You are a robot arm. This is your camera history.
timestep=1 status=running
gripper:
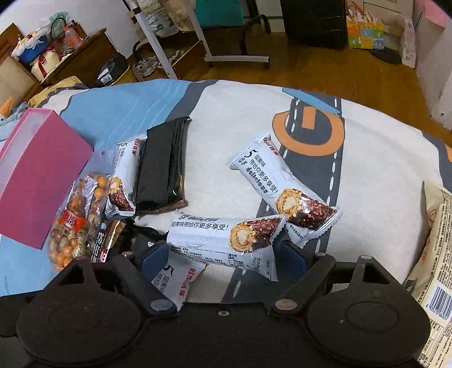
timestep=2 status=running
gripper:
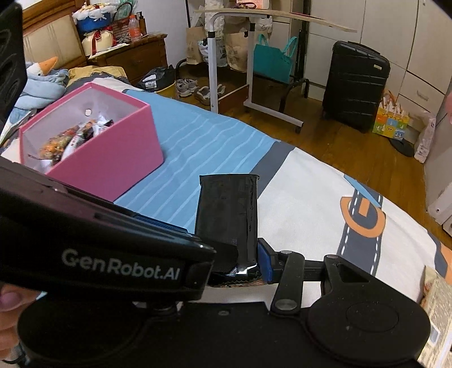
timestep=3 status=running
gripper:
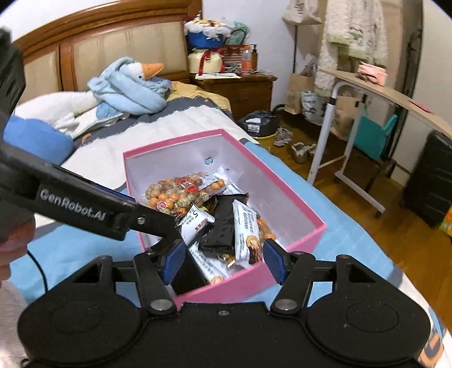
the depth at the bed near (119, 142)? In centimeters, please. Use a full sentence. The distance from the camera to the bed near (119, 142) comes out to 62.6 cm.
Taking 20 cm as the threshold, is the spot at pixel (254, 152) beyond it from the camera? Yep
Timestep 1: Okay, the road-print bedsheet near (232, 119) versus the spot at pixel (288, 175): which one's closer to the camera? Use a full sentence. Out of the road-print bedsheet near (232, 119) and the spot at pixel (288, 175), closest to the camera is the spot at pixel (288, 175).
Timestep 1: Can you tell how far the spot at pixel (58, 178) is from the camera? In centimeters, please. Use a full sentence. The spot at pixel (58, 178) has a depth from the camera of 25.5 cm.
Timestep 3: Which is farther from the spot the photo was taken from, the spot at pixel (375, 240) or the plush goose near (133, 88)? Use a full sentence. Of the spot at pixel (375, 240) and the plush goose near (133, 88), the one sitting further away is the spot at pixel (375, 240).
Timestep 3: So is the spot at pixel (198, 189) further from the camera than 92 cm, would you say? Nope
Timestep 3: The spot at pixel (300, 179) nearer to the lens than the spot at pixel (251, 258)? Nope
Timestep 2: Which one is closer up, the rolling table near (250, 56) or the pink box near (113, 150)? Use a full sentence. Of the rolling table near (250, 56) and the pink box near (113, 150), the shallower in depth is the pink box.
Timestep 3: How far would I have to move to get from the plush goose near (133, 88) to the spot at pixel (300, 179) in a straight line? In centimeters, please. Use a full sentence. The direct distance between the plush goose near (133, 88) and the spot at pixel (300, 179) works out to 70.6 cm.
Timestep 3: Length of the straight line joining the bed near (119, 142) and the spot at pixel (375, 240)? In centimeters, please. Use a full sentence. The 3D distance between the bed near (119, 142) and the spot at pixel (375, 240) comes to 119.4 cm.
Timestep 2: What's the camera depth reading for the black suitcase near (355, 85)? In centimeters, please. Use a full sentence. The camera depth at the black suitcase near (355, 85) is 92.8 cm.
